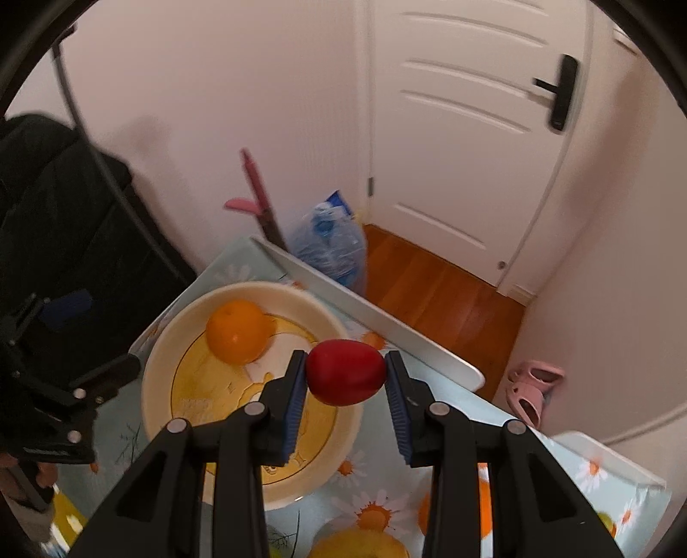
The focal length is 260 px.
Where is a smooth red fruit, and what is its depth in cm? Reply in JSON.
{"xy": [344, 371], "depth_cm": 10.3}
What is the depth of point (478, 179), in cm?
84.2
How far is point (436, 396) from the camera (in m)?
0.202
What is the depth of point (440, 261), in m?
1.263
